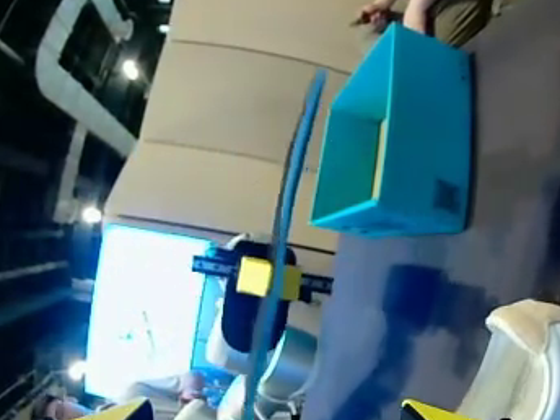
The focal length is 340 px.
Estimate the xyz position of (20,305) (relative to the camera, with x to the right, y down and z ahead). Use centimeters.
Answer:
(-413.2, 126.5, 414.5)

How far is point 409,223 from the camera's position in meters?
0.472

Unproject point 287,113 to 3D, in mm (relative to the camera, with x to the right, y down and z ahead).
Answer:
(52, -701, 2404)

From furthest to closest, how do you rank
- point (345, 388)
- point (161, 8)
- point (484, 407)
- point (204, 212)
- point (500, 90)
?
point (161, 8) > point (204, 212) > point (345, 388) > point (500, 90) > point (484, 407)

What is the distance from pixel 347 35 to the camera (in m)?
2.313

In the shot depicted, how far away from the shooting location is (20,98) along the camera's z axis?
3589mm

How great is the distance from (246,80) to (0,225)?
399.7cm

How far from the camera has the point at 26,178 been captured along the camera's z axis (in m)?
4.083

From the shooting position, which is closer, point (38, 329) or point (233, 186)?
point (233, 186)

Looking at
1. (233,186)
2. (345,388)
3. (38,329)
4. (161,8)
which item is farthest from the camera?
(161,8)

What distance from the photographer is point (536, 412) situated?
0.155 m

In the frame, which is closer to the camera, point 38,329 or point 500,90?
point 500,90

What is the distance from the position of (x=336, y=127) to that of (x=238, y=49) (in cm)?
189.2

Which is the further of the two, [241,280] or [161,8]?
[161,8]

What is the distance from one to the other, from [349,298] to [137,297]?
141.2 cm

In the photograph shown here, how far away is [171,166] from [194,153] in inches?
7.71

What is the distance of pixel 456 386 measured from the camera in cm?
34.6

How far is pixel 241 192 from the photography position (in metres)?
2.200

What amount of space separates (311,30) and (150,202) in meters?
1.665

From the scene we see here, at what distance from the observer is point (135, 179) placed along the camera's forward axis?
2089 mm

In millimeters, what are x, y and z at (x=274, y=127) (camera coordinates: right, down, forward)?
(-39, -589, 2399)

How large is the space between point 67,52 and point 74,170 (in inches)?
78.71

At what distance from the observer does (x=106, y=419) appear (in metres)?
0.080
